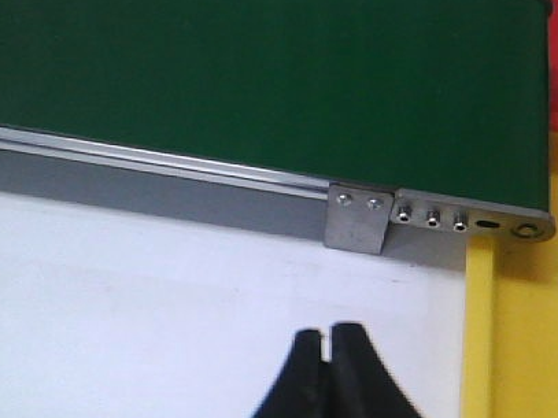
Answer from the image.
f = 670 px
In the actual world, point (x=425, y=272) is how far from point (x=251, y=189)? About 11.5 cm, straight-line.
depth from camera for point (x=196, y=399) It's about 35.5 cm away.
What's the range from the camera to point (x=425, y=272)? Close to 38.8 cm.
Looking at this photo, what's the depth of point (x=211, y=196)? Close to 41.5 cm.
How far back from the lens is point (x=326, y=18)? The depth is 38.7 cm.
